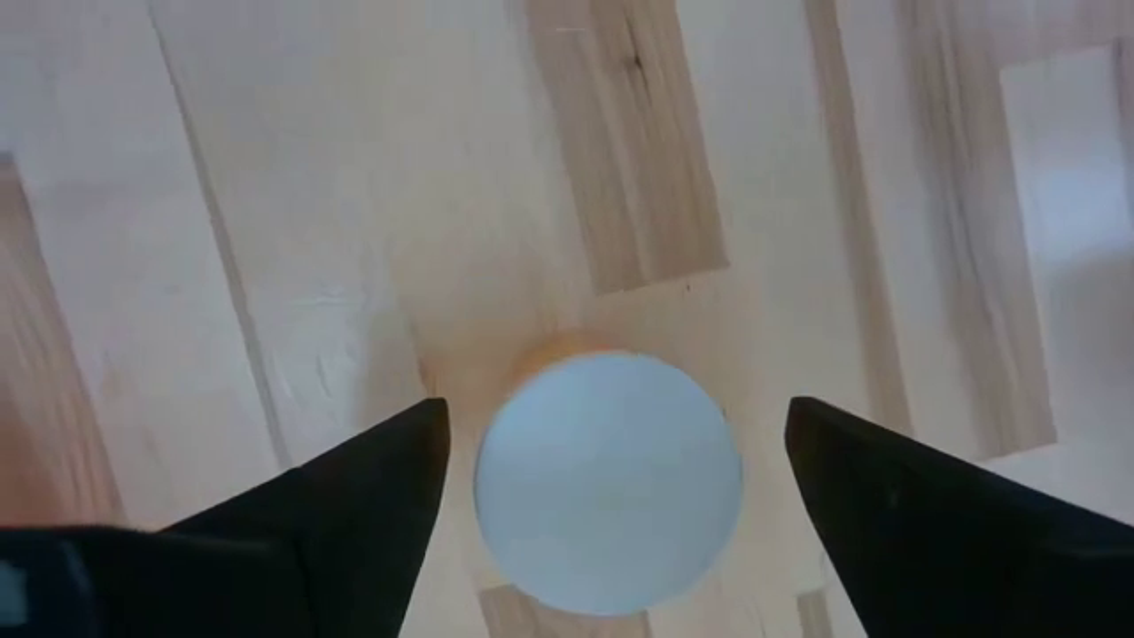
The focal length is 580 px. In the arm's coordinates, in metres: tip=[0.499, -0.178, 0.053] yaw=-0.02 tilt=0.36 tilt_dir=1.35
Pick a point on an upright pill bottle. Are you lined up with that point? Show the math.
Upright pill bottle: at (608, 482)
Going straight down, the gripper lands at: (624, 423)
Error right in the image ≈ -0.006 m
Error up in the image ≈ -0.007 m
Image right, in the arm's axes = (cos(yaw), sin(yaw)) = (cos(-0.02), sin(-0.02)) = (1.000, -0.020)
Image up, in the arm's axes = (-sin(yaw), cos(yaw)) = (0.020, 1.000)
Move = error right · image right + error up · image up = -0.006 · (1.000, -0.020) + (-0.007) · (0.020, 1.000) = (-0.006, -0.007) m
Goal = tip + move = (0.499, -0.178) + (-0.006, -0.007) = (0.493, -0.185) m
Distance to move = √((-0.006)² + (-0.007)²) = 0.009 m
Lined up (within 0.02 m)? 0.009 < 0.02, so yes
